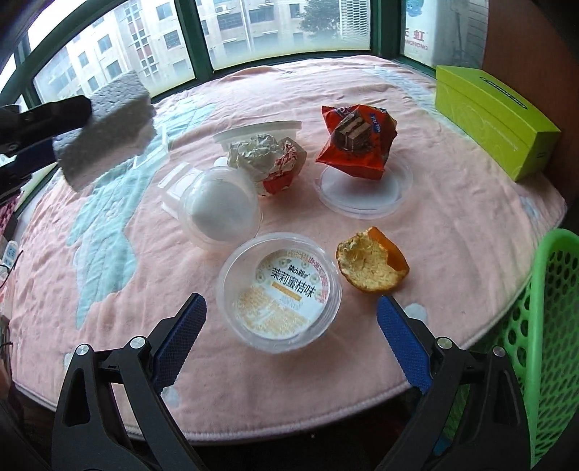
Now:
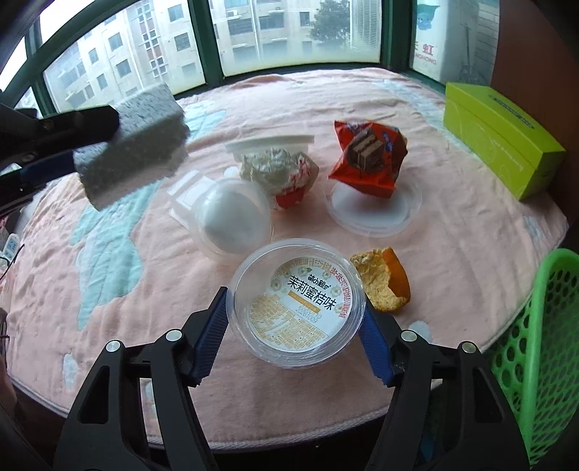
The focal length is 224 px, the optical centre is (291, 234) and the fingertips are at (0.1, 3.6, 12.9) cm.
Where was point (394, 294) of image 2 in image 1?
[393, 272]
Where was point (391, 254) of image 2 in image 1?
[381, 235]
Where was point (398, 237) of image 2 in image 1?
[389, 218]
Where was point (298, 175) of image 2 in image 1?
[284, 159]
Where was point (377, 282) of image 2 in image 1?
[369, 264]
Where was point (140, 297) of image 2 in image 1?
[134, 291]
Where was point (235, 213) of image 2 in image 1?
[222, 201]
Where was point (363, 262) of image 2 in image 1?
[351, 248]
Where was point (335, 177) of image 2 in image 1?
[322, 161]
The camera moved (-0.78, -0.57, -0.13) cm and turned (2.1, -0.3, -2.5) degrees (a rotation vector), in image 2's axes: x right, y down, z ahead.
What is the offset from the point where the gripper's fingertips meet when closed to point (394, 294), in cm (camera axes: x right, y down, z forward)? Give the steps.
In image 1: (393, 272)
Lens distortion: too large to triangulate
Depth by eye ≈ 13.0 cm
Right of the camera ≈ 6.7 cm
Down from the camera ≈ 3.9 cm
From the fingertips = (right, down, depth) − fingertips = (6.7, 3.9, 13.0) − (0.1, 3.6, 12.9) = (6.6, 0.3, 0.1) cm
Between the fingers? no
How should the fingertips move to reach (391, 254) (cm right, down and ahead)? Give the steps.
In image 1: (381, 235)
Lens distortion: small
Without the rotation = (381, 235) rotated by (-2.1, 0.3, 2.5) degrees = (382, 247)
Parallax in x = 382 − 391 = -9 px, too small to triangulate
Depth by eye ≈ 14.1 cm
Right of the camera ≈ 6.8 cm
Down from the camera ≈ 1.4 cm
From the fingertips = (right, down, depth) − fingertips = (6.8, 1.4, 14.1) − (0.1, 3.6, 12.9) = (6.7, -2.2, 1.2) cm
Between the fingers? no
